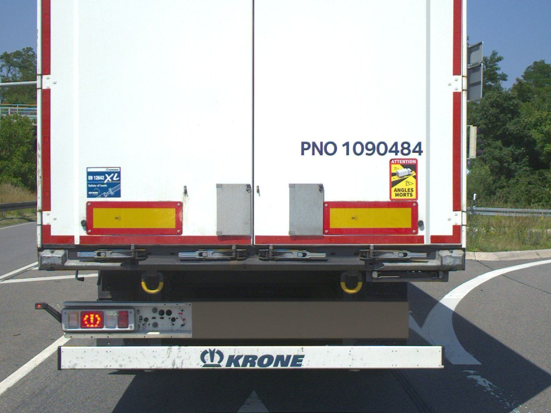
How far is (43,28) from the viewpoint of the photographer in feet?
22.1

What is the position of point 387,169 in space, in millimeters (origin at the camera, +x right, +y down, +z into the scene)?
(706, -234, 7408)

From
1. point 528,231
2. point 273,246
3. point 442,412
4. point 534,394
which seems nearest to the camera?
point 273,246

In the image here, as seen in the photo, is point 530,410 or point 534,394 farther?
point 534,394

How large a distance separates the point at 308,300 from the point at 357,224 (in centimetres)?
425

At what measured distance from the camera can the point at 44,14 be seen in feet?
22.0

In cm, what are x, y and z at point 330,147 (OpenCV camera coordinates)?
(34, -36, 724)

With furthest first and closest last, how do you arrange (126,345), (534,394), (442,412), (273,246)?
1. (126,345)
2. (534,394)
3. (442,412)
4. (273,246)

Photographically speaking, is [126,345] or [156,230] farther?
[126,345]

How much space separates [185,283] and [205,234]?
1.64 m

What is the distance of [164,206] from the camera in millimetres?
7289

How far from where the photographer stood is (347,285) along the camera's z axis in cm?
895

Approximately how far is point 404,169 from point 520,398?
2290mm

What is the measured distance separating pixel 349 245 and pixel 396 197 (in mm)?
579

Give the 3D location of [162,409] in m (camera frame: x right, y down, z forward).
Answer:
(-0.75, 1.34, 7.86)

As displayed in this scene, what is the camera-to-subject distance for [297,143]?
7186mm

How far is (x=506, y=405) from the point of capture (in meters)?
8.32

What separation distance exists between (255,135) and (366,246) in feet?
3.26

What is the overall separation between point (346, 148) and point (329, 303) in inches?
96.8

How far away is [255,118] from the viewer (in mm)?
7373

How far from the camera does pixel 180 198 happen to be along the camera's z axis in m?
7.41

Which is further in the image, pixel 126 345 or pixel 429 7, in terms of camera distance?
pixel 126 345

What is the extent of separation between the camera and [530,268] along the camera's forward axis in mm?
21958
